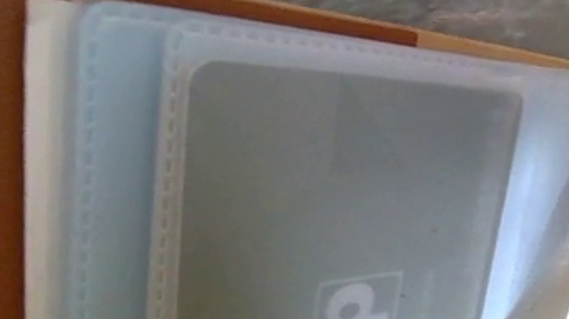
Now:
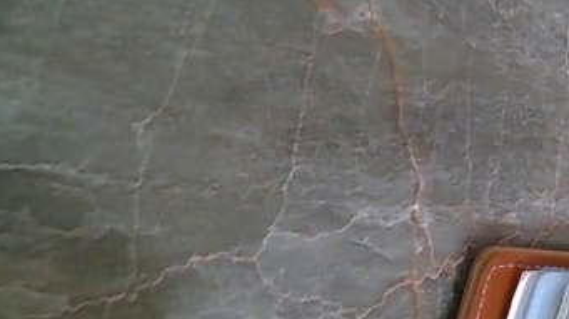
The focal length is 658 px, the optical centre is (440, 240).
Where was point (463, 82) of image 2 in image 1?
out of view
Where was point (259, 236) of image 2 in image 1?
out of view
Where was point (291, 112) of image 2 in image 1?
out of view
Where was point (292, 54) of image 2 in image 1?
out of view
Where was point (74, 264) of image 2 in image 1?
out of view
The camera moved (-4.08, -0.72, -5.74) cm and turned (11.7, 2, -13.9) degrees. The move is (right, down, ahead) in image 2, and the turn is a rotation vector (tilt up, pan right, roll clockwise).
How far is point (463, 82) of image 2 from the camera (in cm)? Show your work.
In image 1: out of view, so can't triangulate
Depth ≈ 12.0 cm
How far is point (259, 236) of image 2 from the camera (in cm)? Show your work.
In image 1: out of view, so can't triangulate
Depth ≈ 10.5 cm
